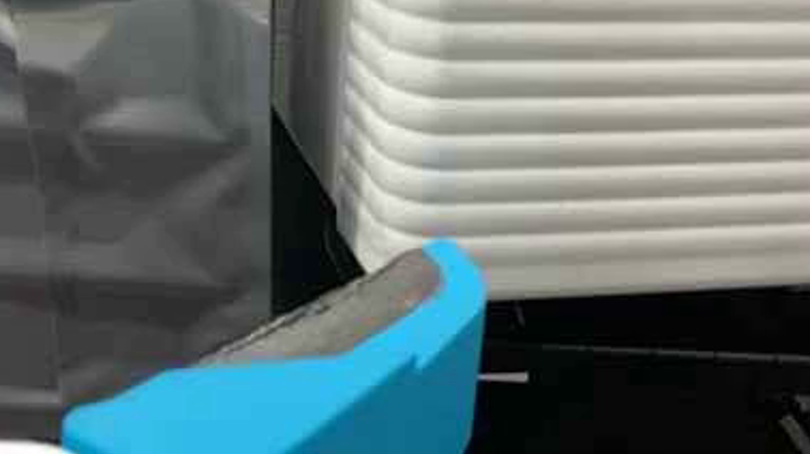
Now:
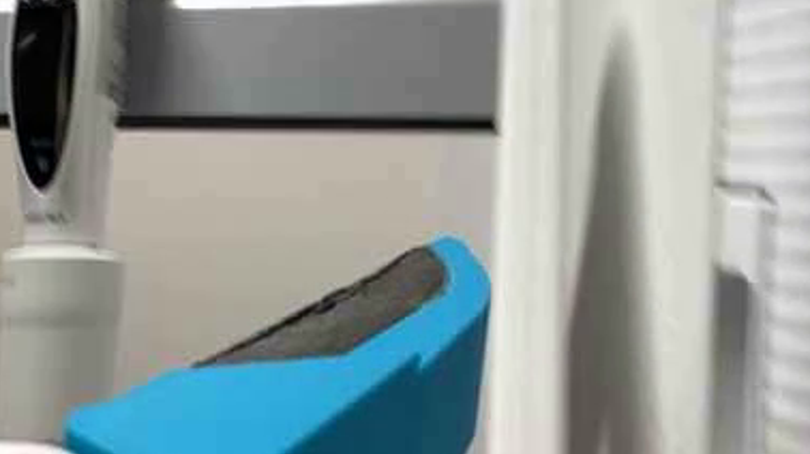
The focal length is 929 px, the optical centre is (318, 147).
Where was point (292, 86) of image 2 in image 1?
out of view
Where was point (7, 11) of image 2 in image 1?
out of view
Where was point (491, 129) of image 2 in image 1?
out of view
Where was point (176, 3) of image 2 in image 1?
out of view
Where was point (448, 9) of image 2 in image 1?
out of view
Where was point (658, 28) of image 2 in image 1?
out of view
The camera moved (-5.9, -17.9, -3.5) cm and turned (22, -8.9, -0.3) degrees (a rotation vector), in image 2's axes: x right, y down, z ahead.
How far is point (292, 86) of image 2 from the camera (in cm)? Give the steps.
In image 1: out of view, so can't triangulate
Depth by eye ≈ 30.3 cm
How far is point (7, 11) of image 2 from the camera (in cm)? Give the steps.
In image 1: out of view, so can't triangulate
Depth by eye ≈ 33.4 cm
